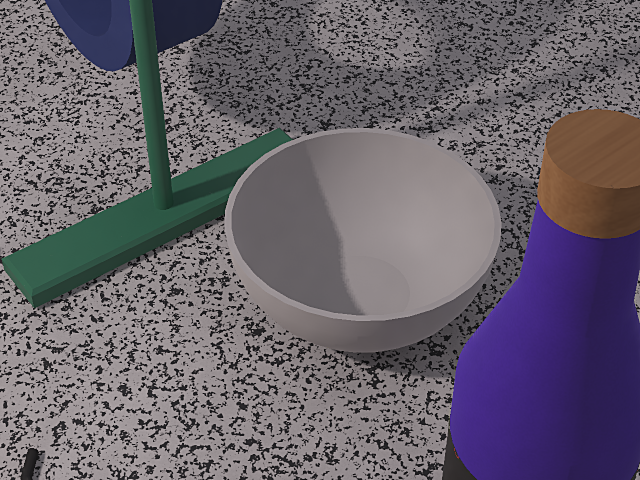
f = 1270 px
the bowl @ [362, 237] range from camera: 0.611 m
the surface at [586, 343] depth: 0.343 m
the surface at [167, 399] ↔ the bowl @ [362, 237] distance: 0.127 m
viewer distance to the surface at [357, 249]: 0.608 m
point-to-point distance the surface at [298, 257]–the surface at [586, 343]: 0.271 m
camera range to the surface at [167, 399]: 0.549 m
